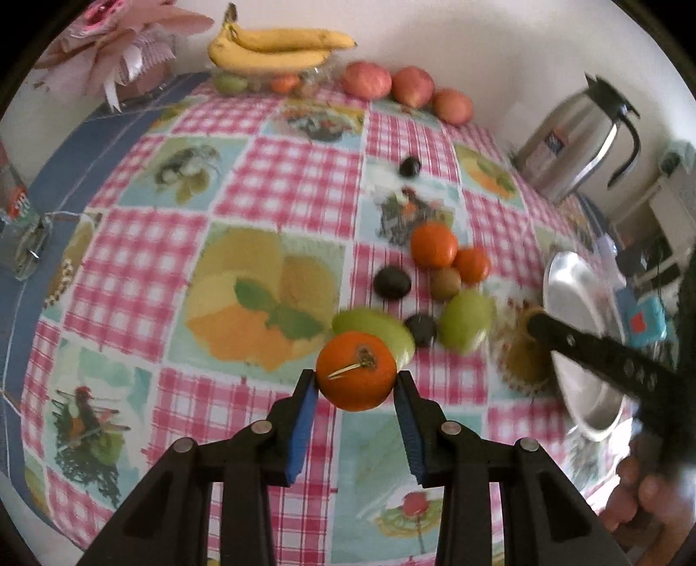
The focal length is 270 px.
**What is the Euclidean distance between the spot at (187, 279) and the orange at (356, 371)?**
14.7 centimetres

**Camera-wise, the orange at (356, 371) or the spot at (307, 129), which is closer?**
the orange at (356, 371)

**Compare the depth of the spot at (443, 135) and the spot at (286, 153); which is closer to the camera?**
the spot at (286, 153)

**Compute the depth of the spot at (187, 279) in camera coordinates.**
17.0 centimetres

